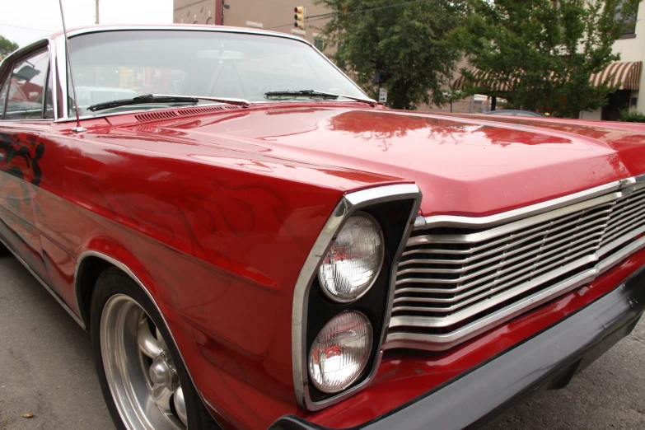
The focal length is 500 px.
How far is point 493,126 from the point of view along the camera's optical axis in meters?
2.11

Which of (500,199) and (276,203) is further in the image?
(500,199)

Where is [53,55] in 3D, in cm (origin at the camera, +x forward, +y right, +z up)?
(245, -133, 79)

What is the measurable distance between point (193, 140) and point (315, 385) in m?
0.98

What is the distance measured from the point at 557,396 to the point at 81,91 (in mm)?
2653

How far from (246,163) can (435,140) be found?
0.74 metres

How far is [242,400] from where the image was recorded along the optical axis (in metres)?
1.20

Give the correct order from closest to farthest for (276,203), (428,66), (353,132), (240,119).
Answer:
1. (276,203)
2. (353,132)
3. (240,119)
4. (428,66)

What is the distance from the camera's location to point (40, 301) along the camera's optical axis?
3.36 metres

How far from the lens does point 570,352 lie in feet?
4.53

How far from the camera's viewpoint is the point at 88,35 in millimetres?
2467

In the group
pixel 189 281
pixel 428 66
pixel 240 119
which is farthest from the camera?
pixel 428 66

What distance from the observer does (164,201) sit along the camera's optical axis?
1.38 metres

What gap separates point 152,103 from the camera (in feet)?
7.79

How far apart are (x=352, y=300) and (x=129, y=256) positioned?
0.77 m

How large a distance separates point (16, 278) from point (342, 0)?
19.8 meters

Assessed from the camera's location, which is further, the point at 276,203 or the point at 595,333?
the point at 595,333

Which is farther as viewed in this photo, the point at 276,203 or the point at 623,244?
the point at 623,244

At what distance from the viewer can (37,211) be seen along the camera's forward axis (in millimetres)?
2307

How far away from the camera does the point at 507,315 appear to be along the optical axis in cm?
143

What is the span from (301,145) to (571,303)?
39.8 inches

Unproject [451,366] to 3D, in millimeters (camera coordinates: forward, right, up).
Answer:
(1258, 327, -384)

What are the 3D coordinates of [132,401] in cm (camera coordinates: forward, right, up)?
(189, -72, -71)
